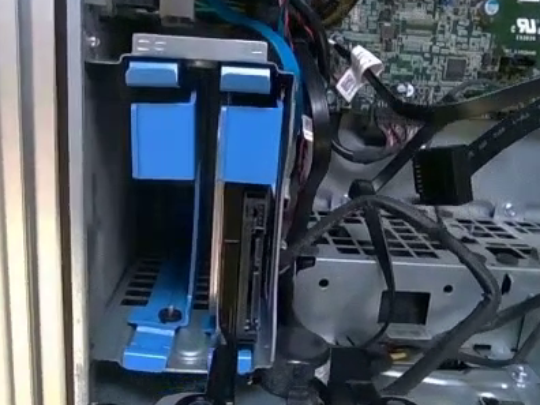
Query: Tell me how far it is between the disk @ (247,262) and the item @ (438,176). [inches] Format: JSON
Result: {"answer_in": 3.5}
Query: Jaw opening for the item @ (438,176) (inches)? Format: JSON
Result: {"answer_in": 0.5}
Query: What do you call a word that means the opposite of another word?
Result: A word with the opposite meaning is called an antonym.
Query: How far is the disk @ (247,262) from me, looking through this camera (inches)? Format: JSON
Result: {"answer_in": 7.9}
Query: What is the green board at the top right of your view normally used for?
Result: Holding and connecting electronic components
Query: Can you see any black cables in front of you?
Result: Yes, several black cables run across the right side.
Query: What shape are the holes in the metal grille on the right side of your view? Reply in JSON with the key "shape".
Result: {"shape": "rectangular"}
